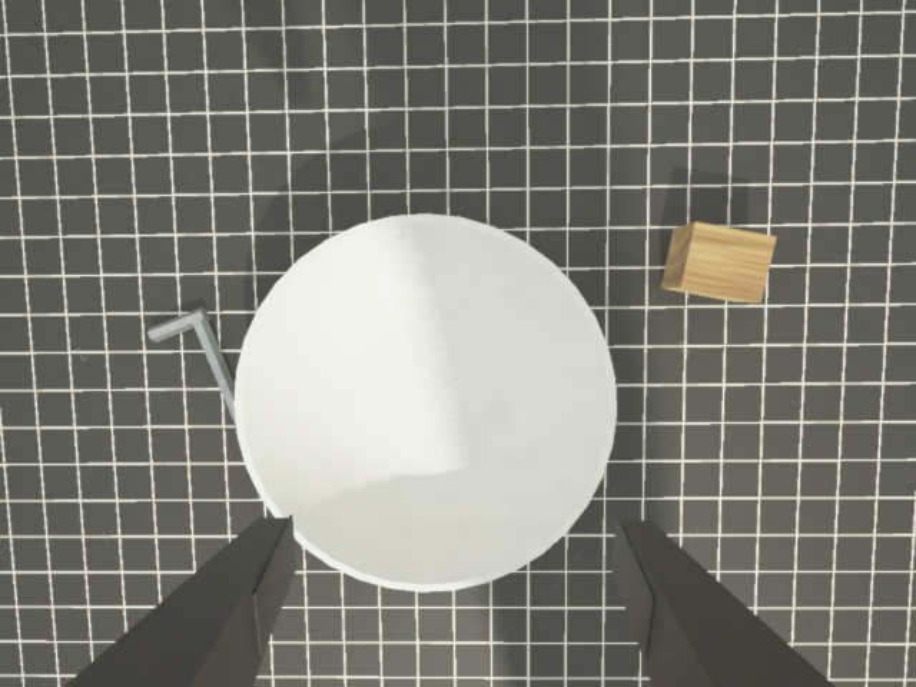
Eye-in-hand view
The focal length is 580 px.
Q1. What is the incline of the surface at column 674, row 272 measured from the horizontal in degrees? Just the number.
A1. 90

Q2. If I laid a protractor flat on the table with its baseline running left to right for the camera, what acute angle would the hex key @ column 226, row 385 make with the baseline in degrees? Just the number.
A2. 69

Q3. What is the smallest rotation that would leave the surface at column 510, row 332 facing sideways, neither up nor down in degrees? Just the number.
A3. 56

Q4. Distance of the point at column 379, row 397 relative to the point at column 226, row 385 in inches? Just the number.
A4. 2.8

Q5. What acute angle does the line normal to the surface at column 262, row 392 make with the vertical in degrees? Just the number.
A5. 59

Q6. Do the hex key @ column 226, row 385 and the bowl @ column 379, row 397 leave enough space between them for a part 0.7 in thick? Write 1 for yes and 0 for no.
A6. 1

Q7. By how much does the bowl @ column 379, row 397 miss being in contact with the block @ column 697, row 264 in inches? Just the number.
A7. 1.7

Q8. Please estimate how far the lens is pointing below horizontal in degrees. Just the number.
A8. 85

